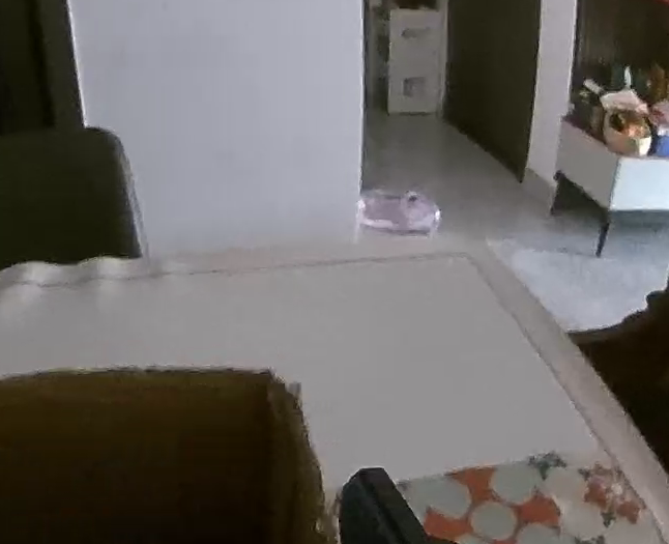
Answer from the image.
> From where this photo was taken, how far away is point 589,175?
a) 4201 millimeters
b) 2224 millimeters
b)
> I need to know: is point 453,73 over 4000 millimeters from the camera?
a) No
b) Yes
a)
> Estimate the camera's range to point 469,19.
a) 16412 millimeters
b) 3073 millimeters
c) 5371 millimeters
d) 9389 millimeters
b)
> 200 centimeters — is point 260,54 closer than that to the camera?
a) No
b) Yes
b)
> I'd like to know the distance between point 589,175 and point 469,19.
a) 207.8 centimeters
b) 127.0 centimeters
b)
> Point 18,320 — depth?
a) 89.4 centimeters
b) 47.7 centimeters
b)
